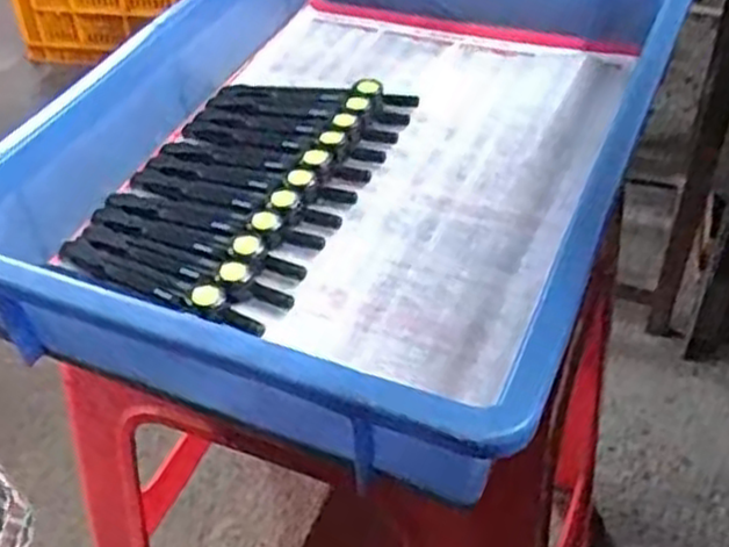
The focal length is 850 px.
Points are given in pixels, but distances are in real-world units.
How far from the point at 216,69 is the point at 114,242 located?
17.8 cm

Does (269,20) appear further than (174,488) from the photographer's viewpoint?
No

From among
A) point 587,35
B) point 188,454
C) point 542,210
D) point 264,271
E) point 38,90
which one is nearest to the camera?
point 264,271

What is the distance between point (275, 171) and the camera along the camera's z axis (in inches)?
19.64

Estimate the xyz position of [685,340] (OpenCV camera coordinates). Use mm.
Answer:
(381, 80, 1056)

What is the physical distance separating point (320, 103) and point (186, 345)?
28.1 centimetres

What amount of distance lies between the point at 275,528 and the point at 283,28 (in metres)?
0.506

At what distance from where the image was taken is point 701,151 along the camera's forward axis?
3.665 feet

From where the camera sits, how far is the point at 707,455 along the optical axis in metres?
0.942

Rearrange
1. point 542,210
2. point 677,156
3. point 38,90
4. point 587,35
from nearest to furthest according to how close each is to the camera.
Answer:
point 542,210 → point 587,35 → point 677,156 → point 38,90

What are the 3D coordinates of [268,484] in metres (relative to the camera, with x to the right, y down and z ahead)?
(-0.103, 0.226, 0.902)

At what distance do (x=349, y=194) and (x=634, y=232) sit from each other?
812mm

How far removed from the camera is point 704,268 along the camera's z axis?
3.510 ft

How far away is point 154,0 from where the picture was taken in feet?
5.195

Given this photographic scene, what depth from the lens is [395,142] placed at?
0.523 metres

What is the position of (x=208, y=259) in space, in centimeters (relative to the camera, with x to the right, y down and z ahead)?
(-8.2, -0.7, 43.8)

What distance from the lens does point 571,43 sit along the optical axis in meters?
0.607

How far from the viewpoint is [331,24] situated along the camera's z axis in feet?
2.176

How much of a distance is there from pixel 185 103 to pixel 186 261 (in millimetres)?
156

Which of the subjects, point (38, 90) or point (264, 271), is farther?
point (38, 90)

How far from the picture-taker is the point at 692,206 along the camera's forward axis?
116.9 cm

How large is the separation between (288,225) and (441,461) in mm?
194
